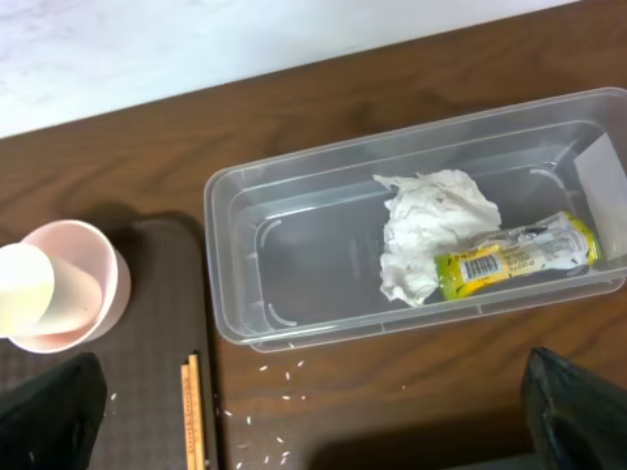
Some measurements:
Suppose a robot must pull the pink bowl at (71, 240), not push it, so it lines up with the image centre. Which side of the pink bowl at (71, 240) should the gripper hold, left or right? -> right
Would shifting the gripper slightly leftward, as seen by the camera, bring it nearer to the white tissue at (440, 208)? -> no
